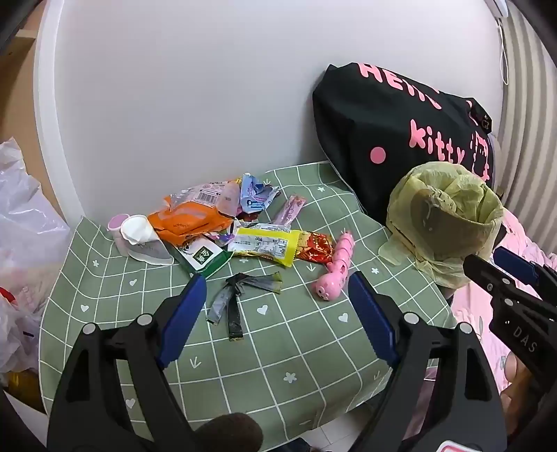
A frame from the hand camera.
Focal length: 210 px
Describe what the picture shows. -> A black gripper reaches over a table with a green patterned cover, on which there are crumpled packets, a pink object, dark fabric, a woven bin on its side and a black bag with pink lettering.
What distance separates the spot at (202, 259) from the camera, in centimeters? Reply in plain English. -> Around 29.6 centimeters.
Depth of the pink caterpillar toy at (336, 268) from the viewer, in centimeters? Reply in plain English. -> Looks like 28.5 centimeters.
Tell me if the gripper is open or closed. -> The gripper is open.
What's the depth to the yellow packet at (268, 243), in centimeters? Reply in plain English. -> The camera is 32.0 centimeters from the yellow packet at (268, 243).
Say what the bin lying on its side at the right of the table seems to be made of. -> woven material, like wicker
